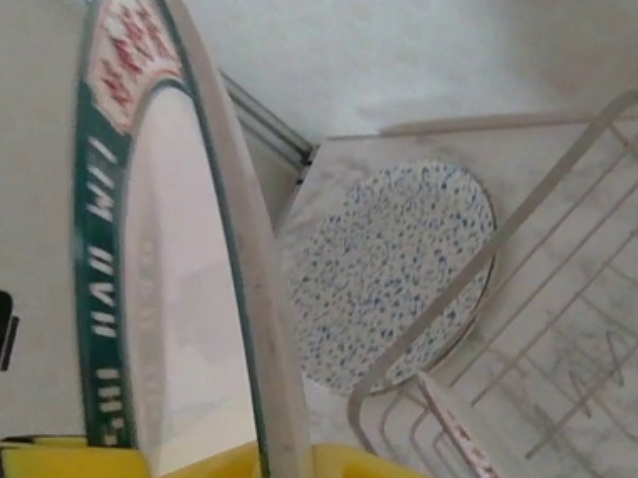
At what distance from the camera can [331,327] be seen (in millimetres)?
675

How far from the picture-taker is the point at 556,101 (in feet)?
1.94

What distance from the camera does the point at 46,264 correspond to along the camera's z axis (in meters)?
0.74

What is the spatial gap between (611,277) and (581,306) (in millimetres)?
31

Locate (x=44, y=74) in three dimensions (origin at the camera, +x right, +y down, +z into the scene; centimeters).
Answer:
(-30.8, -18.5, 72.3)

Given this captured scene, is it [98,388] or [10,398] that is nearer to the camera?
[98,388]

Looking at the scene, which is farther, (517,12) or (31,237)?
(31,237)

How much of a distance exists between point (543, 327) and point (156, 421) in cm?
40.5

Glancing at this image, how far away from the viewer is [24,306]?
0.72 meters

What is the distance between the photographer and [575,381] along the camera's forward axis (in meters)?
0.49

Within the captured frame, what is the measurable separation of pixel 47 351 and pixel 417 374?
429 mm

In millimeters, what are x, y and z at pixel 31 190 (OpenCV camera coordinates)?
(-321, -54, 722)

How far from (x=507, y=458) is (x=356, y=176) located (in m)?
0.39

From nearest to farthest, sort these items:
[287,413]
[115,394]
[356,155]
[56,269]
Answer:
[287,413] → [115,394] → [56,269] → [356,155]

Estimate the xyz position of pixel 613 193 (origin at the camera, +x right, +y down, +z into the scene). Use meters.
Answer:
(0.239, -0.037, 0.545)

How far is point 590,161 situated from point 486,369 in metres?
0.20

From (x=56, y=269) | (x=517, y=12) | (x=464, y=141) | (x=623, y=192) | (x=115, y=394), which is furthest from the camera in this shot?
(x=56, y=269)

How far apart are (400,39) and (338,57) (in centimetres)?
9.5

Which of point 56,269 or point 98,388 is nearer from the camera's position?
point 98,388

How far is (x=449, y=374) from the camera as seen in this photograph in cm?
57.0

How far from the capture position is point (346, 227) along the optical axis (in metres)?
0.73

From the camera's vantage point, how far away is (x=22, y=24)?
70.5 centimetres

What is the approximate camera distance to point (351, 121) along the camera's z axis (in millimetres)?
809
